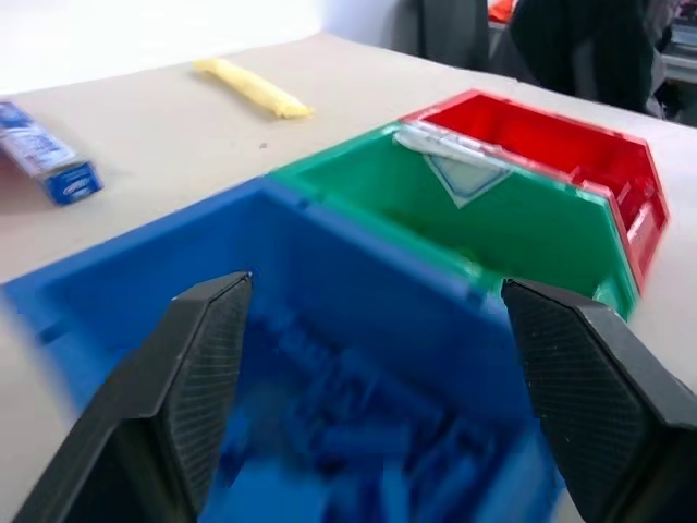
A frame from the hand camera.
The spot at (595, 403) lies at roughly 66 millimeters from the camera.
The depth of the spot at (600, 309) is 74 millimeters.
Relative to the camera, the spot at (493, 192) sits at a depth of 265 millimeters.
